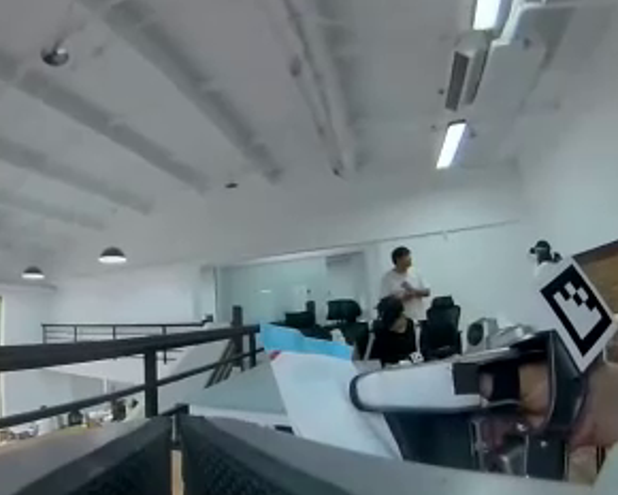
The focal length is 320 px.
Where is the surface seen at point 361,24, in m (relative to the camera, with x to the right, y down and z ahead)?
(0.635, -2.104, 2.943)

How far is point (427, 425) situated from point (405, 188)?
20.601ft

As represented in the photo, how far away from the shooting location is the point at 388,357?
8.422 ft

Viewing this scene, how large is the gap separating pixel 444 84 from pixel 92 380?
30.841 ft

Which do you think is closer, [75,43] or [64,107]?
[75,43]

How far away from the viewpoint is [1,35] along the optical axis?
1.83 metres

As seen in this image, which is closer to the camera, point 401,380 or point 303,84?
point 401,380

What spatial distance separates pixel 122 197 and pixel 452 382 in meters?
6.87

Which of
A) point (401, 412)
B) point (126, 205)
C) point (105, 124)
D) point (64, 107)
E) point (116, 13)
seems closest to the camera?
point (401, 412)

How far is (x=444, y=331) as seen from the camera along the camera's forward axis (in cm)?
498.1

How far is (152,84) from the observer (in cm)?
333.1

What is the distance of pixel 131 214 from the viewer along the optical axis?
6459 mm

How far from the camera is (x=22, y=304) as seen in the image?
5195 mm

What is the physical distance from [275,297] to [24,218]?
5.70 metres

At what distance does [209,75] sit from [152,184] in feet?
10.89

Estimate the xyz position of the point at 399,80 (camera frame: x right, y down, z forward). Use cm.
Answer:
(118.3, -197.0, 388.8)

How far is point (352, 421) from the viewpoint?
213mm

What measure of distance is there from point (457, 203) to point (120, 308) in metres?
6.95

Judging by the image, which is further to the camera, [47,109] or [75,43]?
[47,109]

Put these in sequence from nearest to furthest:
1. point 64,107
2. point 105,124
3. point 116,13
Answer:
point 116,13, point 64,107, point 105,124

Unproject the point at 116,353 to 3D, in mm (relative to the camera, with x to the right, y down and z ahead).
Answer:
(-776, 457, 1142)

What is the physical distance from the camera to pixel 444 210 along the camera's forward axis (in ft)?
19.73

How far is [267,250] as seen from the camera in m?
6.29
